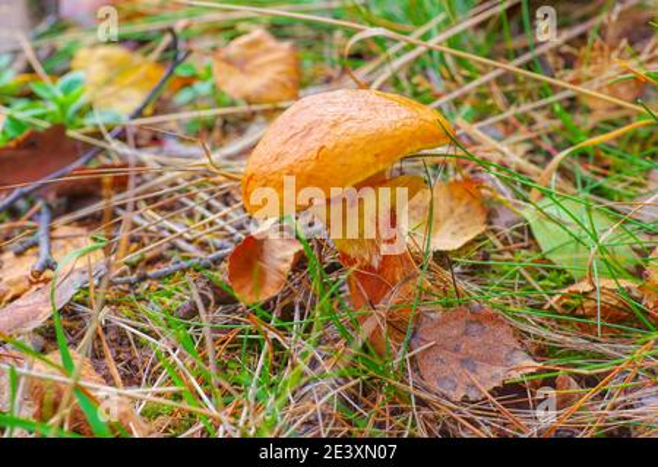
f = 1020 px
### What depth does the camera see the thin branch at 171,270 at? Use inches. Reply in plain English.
Relative to the camera, the thin branch at 171,270 sits at a depth of 15.2in.

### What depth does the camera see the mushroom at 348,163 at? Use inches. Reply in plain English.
Relative to the camera, the mushroom at 348,163 sits at a depth of 11.6in.

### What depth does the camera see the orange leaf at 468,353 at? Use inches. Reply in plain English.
Relative to the camera, the orange leaf at 468,353 sits at a depth of 13.0in.

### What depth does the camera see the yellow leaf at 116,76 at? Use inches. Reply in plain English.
Relative to the camera, the yellow leaf at 116,76 sits at a depth of 22.0in.

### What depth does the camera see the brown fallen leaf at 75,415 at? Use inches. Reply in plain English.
Relative to the camera, the brown fallen leaf at 75,415 sits at a depth of 12.2in.

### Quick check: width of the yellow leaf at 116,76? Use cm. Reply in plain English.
Width-wise, the yellow leaf at 116,76 comes in at 4.6cm.

